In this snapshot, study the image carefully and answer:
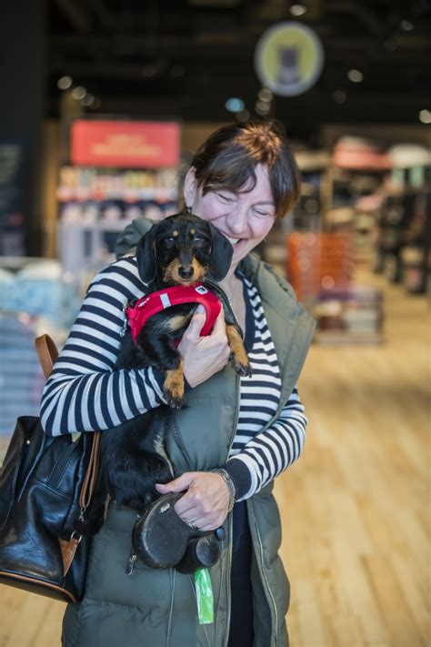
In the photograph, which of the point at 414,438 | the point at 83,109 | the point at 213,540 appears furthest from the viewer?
the point at 83,109

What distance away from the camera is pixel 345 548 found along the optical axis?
429 cm

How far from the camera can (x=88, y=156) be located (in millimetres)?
10133

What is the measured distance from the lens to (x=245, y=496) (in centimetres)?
166

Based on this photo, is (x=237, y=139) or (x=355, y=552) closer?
(x=237, y=139)

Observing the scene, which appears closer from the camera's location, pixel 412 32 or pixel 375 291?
pixel 375 291

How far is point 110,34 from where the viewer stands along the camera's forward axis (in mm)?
17609

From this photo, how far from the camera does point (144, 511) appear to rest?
156cm

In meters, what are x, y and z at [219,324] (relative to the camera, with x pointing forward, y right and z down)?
(1.66, 0.01, 0.00)

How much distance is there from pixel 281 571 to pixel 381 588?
7.27 ft

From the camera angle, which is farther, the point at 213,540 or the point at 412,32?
the point at 412,32

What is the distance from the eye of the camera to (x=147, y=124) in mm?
10039

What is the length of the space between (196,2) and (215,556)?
45.9 feet

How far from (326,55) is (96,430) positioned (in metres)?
18.3

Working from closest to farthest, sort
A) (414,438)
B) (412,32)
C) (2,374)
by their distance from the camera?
(2,374), (414,438), (412,32)

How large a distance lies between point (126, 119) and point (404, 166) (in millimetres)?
12673

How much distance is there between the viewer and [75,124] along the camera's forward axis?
10.2m

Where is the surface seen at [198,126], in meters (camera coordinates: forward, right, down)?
(24.91, -0.43, -5.09)

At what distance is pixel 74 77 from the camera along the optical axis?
76.6 ft

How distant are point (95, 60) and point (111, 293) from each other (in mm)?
20476

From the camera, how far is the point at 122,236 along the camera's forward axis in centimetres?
185

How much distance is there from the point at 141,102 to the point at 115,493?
936 inches

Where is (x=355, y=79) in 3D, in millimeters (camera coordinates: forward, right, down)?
(22875, 3306, -5772)
